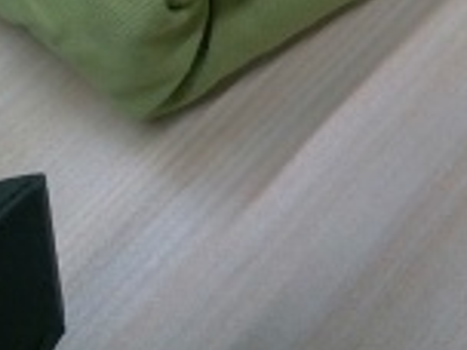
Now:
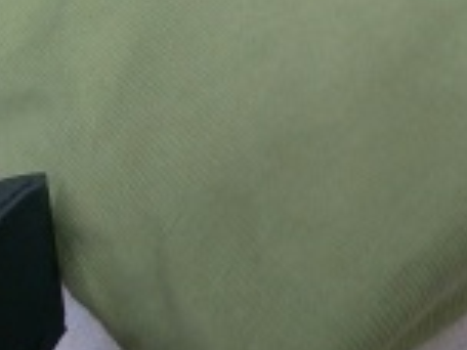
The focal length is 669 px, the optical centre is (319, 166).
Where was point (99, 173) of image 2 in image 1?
out of view
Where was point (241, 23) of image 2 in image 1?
out of view
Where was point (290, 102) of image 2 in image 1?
out of view
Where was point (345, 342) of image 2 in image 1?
out of view
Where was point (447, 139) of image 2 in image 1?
out of view
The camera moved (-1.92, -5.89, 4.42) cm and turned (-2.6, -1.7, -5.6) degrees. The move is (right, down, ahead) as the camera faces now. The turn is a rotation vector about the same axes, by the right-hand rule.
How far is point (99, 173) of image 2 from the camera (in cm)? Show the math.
In image 1: out of view, so can't triangulate
Estimated depth ≈ 8.8 cm
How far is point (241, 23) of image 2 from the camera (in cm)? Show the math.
In image 1: out of view, so can't triangulate
Estimated depth ≈ 9.6 cm
